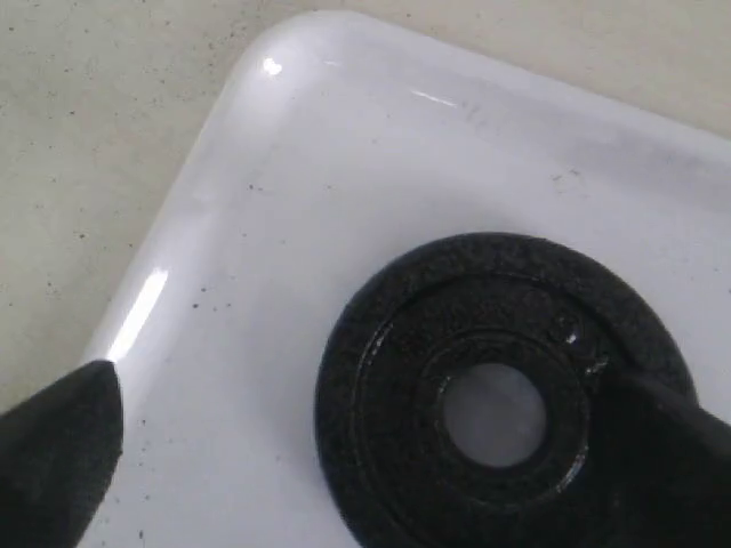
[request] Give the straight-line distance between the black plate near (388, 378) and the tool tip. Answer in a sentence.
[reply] The distance separating the black plate near (388, 378) from the fingertips is 0.9 inches.
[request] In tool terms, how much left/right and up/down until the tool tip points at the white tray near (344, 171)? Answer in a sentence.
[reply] The alignment correction needed for the white tray near (344, 171) in the end effector's frame is 0.2 inches left and 1.3 inches up.
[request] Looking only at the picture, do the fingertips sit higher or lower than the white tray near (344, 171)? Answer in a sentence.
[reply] The fingertips are lower in the picture.
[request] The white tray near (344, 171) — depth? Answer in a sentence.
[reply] Relative to the camera, the white tray near (344, 171) sits at a depth of 6.8 inches.
